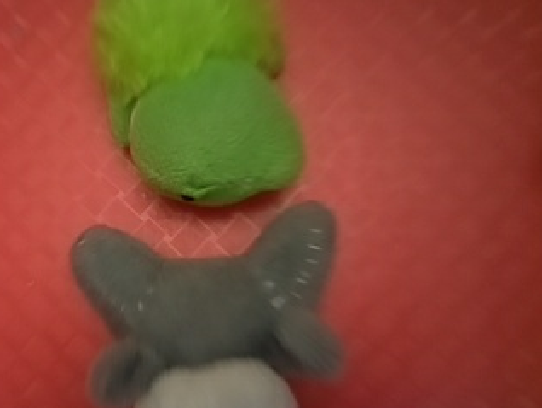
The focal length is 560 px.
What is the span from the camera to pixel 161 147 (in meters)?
0.121

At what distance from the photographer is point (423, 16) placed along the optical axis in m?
0.161

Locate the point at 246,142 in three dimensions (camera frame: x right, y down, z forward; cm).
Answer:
(-0.5, -1.3, 12.3)

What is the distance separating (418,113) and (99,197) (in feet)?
0.281

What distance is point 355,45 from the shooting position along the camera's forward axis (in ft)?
0.520

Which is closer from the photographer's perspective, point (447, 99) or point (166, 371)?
point (166, 371)

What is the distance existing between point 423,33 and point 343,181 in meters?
0.044

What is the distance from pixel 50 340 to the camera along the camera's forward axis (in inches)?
5.56

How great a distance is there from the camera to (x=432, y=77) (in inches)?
6.28

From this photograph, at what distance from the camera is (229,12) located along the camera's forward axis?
12.6 centimetres

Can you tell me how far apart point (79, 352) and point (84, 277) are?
0.035 metres

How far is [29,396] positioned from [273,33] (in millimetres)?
111

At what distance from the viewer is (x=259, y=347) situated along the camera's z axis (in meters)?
0.113

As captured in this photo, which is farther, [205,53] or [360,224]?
[360,224]

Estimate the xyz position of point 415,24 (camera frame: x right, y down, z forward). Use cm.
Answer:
(3.7, -4.6, 16.1)

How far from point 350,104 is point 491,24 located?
0.043 metres

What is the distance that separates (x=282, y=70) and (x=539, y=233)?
3.07 inches

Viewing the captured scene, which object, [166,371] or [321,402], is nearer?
[166,371]

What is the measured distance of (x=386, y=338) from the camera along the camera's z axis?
15.1 centimetres

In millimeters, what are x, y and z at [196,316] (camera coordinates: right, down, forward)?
(-14, 23, 113)

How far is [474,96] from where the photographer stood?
0.160m
